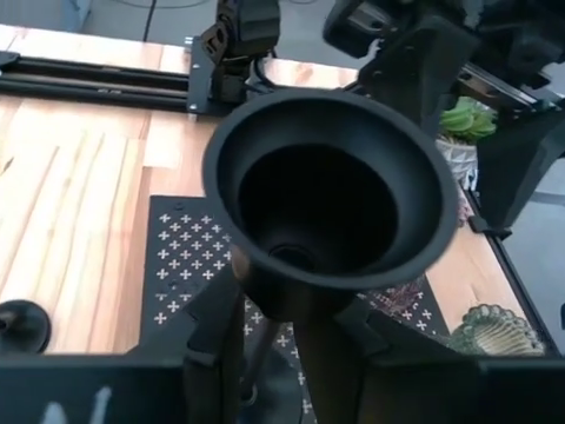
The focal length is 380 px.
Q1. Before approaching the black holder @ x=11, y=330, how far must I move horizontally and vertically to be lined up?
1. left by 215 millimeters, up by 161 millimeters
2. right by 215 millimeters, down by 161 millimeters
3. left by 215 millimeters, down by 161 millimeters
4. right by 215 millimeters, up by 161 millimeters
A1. 3

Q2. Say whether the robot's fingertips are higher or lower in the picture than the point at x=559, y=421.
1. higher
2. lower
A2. 1

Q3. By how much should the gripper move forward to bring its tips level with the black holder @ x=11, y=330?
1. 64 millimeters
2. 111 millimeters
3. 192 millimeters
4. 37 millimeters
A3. 3

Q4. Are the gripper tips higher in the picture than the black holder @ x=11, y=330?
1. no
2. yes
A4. 2

